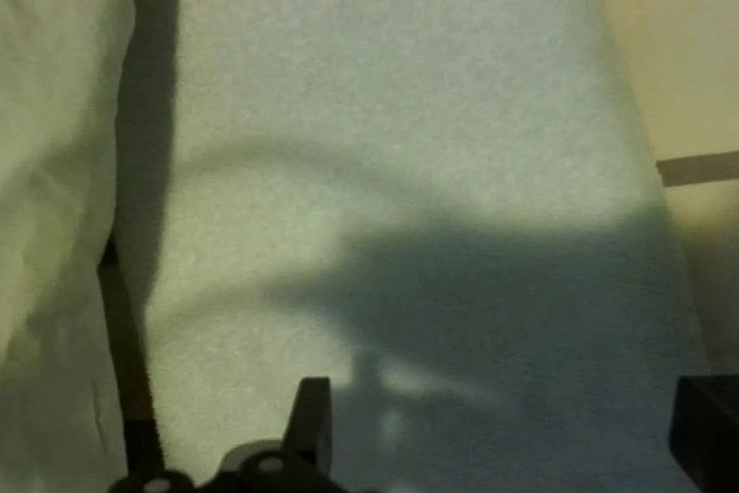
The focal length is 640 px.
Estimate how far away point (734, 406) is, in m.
0.14
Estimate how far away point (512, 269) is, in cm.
22.2
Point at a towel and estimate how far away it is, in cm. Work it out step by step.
Location: (382, 96)
Edges: (138, 276), (685, 276)
Apparent size = 685 - 138 = 547 px
True size ≈ 20.2 cm
Depth = focal length × true size / apparent size = 640 × 20.2 / 547 = 23.6 cm
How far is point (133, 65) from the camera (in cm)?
24.4
